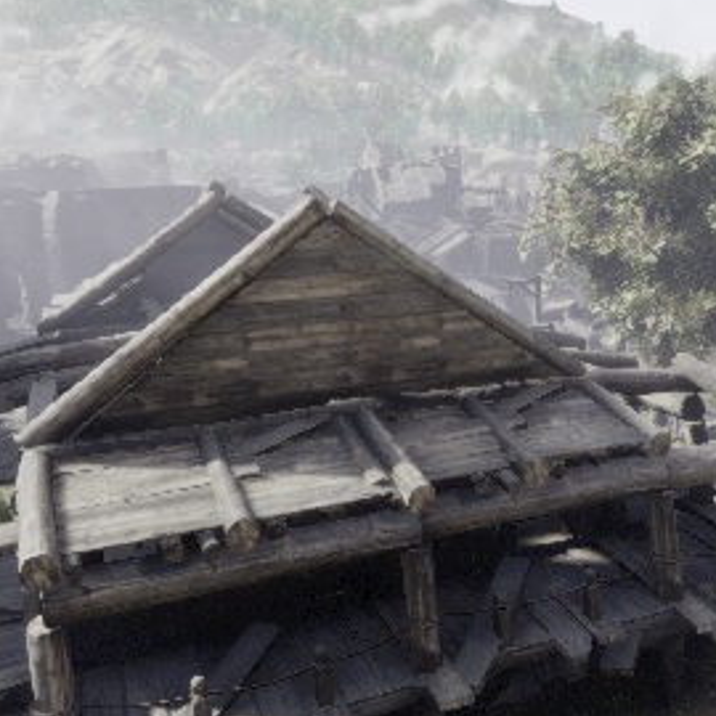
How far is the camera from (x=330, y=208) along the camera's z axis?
496 inches

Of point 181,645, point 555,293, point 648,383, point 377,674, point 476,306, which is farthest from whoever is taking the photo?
point 555,293

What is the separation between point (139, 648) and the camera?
12.3 m

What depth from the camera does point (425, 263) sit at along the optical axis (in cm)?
1305

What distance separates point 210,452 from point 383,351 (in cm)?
308

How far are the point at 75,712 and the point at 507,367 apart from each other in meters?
7.90

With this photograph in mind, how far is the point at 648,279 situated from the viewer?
23.0m

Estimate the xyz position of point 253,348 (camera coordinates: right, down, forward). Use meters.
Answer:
(-1.44, -0.09, 12.59)

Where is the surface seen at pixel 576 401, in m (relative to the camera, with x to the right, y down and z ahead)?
(3.67, 0.75, 13.71)

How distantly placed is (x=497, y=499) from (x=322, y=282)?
407 centimetres

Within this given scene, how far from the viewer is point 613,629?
471 inches

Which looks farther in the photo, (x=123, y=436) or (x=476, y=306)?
(x=476, y=306)

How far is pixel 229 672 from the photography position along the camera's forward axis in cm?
1155

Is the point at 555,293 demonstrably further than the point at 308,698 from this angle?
Yes

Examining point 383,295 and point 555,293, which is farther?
point 555,293

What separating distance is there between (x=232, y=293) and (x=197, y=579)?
4.05m

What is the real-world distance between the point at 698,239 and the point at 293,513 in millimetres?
17595

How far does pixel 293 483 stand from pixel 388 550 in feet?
5.01

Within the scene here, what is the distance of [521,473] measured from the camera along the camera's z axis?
11669 millimetres

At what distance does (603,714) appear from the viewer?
12.7 metres

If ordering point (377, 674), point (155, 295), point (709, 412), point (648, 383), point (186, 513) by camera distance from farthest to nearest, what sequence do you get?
point (709, 412) > point (155, 295) > point (648, 383) > point (377, 674) > point (186, 513)

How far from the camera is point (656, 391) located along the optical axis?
14930mm

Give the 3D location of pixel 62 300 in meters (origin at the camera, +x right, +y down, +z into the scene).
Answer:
(-7.54, -1.40, 23.44)
